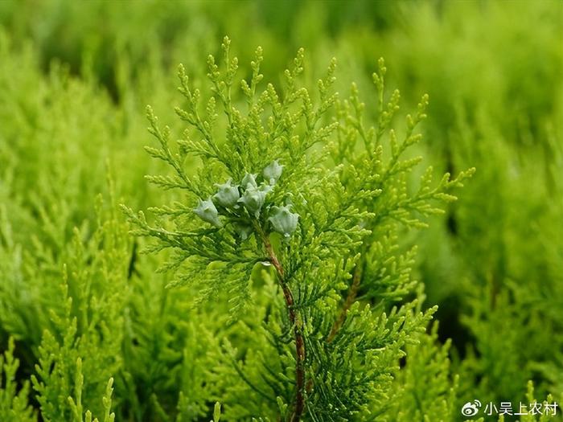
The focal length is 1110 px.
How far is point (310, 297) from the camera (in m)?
0.471
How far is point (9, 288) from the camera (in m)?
0.636
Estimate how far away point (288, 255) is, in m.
0.471
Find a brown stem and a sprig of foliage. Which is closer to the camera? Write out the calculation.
Brown stem: at (347, 301), depth ≈ 54.1 cm
Sprig of foliage: at (297, 231), depth ≈ 47.1 cm
Comparison: 47.1 < 54.1
Closer: sprig of foliage
